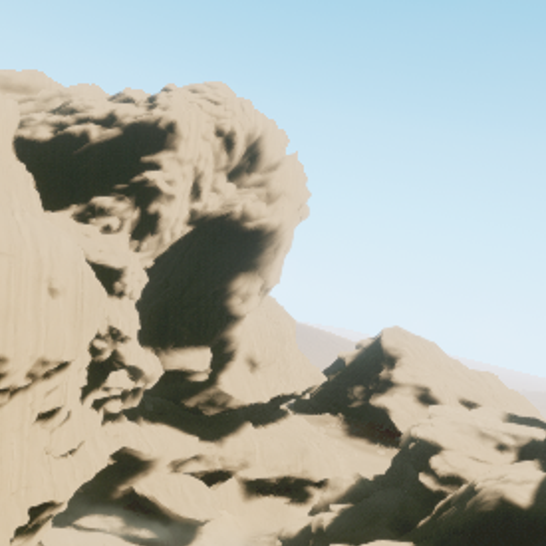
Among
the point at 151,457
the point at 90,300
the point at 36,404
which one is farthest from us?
the point at 151,457

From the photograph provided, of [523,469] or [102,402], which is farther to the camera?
[102,402]

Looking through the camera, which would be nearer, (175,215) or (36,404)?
(36,404)

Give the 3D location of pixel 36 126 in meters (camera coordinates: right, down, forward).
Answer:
(-22.17, -13.50, 60.45)

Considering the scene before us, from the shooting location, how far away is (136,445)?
6502 cm

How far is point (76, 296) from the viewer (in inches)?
1816

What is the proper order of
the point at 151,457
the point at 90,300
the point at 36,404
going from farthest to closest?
1. the point at 151,457
2. the point at 90,300
3. the point at 36,404

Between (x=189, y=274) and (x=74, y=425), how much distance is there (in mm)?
23262

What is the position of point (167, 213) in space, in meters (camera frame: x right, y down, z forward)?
(-9.96, -5.38, 60.40)

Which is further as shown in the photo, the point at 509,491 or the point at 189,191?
the point at 189,191

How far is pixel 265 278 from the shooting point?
259 feet

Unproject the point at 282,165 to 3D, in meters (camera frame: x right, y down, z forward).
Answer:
(1.06, -11.77, 72.89)

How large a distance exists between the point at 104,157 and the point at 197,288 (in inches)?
742

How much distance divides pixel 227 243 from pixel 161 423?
25.7 meters

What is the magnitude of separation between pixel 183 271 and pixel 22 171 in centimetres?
2040

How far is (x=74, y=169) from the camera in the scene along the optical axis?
59.4 m

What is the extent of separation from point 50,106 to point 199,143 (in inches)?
842

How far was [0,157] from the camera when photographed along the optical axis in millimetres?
54835

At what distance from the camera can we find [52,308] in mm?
44133

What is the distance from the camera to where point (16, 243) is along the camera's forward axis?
142 feet

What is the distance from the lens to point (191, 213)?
215ft

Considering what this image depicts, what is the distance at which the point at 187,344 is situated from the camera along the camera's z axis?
244 ft

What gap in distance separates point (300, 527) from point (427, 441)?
645 inches
